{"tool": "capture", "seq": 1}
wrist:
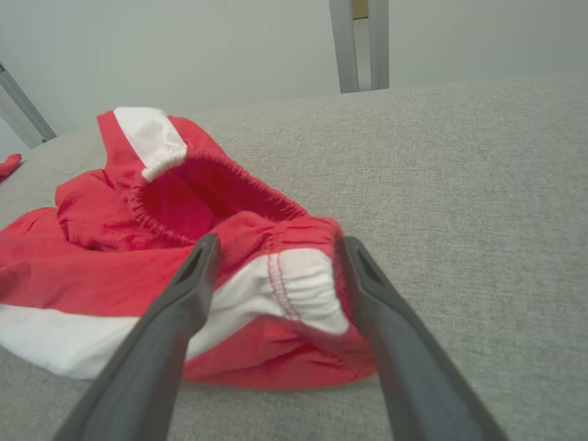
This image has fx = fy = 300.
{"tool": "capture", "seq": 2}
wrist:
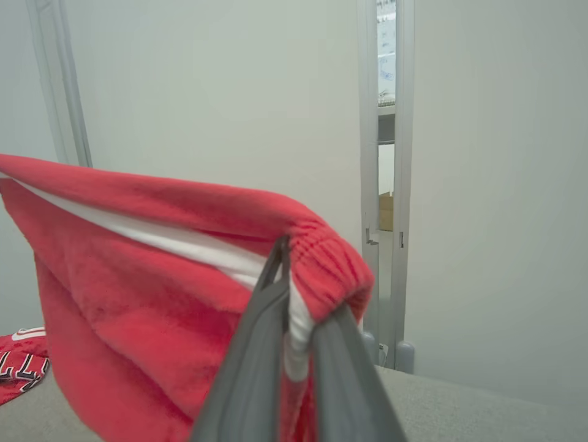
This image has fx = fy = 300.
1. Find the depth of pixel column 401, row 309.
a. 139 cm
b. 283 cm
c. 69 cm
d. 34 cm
c
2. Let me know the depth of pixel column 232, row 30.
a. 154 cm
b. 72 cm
b
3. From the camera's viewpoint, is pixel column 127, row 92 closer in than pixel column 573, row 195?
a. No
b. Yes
a
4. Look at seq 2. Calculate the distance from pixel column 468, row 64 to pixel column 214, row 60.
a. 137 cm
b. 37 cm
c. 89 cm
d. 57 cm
d
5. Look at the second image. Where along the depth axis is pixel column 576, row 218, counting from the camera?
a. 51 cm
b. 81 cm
a
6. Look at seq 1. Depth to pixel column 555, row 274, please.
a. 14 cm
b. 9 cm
a
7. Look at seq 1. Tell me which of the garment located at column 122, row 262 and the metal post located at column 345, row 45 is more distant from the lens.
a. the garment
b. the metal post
b
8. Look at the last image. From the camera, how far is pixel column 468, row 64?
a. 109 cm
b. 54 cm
b
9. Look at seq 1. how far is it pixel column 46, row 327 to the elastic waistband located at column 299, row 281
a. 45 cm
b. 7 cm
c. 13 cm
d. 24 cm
c
